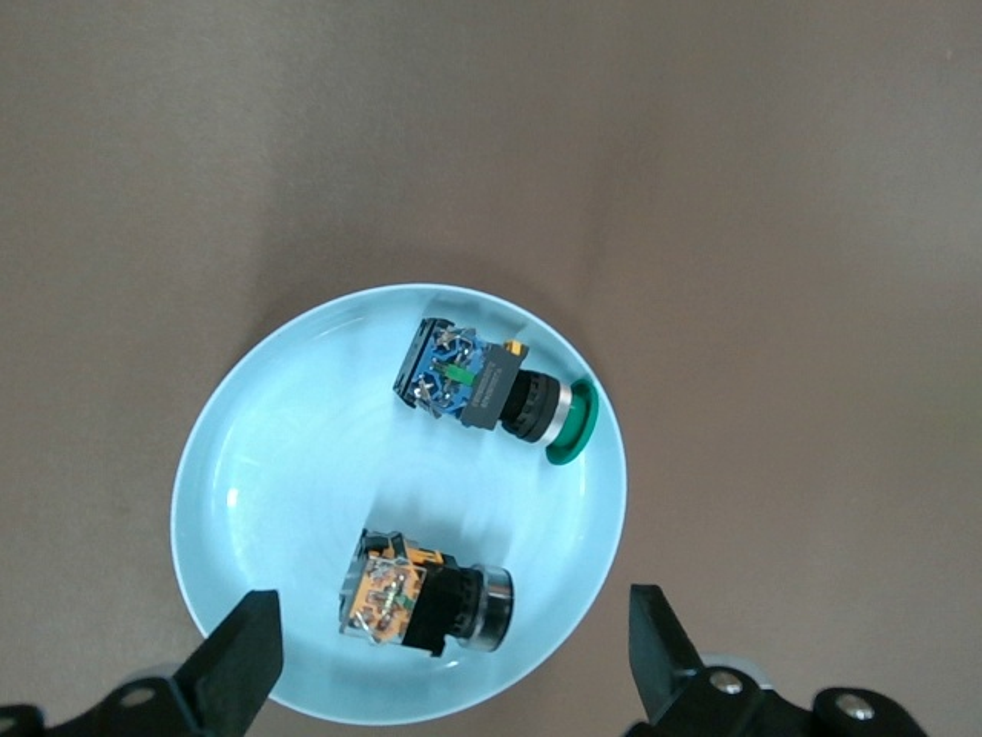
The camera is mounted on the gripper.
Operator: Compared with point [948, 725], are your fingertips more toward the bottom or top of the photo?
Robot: top
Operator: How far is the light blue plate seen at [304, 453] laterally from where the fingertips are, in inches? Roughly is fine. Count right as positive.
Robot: -3
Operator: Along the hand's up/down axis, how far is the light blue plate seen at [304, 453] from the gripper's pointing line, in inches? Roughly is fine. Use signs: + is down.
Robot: -1
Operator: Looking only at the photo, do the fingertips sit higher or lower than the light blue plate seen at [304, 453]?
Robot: lower
